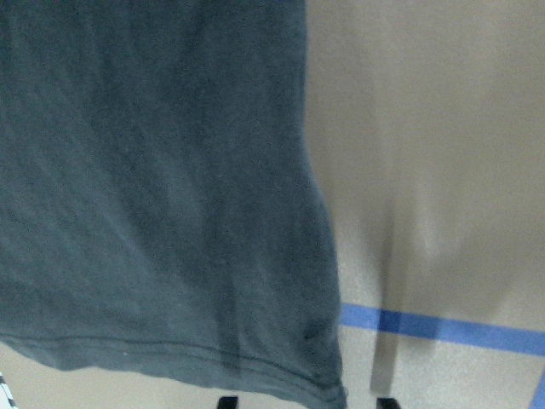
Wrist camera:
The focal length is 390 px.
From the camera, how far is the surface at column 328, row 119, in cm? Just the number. 11.4
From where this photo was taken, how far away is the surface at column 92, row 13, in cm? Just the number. 11.7
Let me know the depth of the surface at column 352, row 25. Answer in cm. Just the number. 10.2
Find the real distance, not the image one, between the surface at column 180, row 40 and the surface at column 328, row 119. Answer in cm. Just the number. 4.8
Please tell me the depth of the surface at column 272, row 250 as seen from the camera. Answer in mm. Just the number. 132
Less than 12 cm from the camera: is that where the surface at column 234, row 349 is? No.
